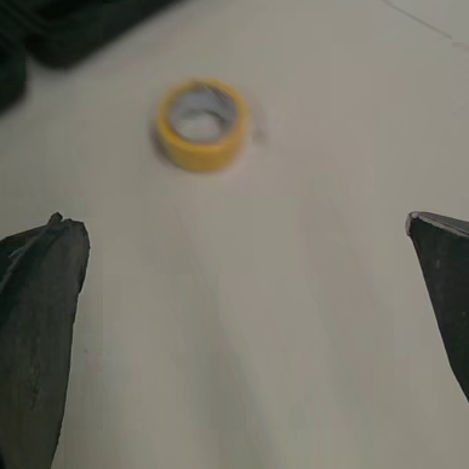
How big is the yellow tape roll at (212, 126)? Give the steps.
Real span ~ 4.5 cm
Endpoints: (156, 126), (249, 126)
Span in the image = 249 - 156 = 93 px
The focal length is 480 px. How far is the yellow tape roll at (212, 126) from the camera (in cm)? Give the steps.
Distance = focal length * real span / span in the image = 480 * 4.5 / 93 = 23.2 cm
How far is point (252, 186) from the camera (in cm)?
23.1
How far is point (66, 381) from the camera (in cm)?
8.4
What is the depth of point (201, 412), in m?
0.178
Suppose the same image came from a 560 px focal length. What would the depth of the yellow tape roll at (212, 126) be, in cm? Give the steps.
Distance = focal length * real span / span in the image = 560 * 4.5 / 93 = 27.1 cm
